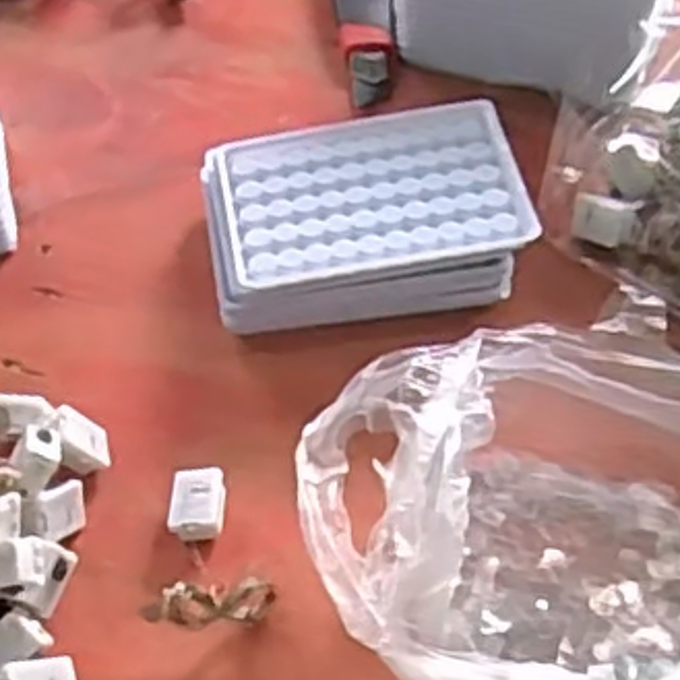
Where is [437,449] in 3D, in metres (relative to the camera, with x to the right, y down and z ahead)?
(0.035, 0.040, 0.412)

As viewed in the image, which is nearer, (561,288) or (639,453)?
(639,453)

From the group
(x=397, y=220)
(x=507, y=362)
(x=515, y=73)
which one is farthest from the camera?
(x=515, y=73)

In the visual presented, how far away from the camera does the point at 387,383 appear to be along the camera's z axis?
438 millimetres

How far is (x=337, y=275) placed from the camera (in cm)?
49.9

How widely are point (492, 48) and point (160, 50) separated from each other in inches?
7.16

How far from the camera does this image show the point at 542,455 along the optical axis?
19.16 inches

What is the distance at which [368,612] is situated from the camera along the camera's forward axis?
0.383 meters

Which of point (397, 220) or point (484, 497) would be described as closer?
point (484, 497)

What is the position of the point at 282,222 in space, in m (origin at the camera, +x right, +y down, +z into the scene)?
(-0.026, -0.050, 0.515)

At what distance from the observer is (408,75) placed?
63.8 cm

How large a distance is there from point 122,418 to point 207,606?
11.2cm

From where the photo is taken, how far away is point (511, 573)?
0.440m

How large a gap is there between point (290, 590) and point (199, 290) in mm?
169

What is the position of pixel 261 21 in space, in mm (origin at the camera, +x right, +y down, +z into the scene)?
(-45, -176, 672)

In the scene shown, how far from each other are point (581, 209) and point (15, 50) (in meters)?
0.328

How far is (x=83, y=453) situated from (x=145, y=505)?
1.29 inches

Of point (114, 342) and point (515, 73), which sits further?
point (515, 73)

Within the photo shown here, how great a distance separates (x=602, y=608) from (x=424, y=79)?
319 mm

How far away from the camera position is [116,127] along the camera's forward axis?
0.616 m

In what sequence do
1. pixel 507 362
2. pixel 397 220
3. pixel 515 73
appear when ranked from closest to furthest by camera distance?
1. pixel 507 362
2. pixel 397 220
3. pixel 515 73

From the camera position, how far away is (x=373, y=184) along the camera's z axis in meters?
0.526

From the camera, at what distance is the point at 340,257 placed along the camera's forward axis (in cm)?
50.0
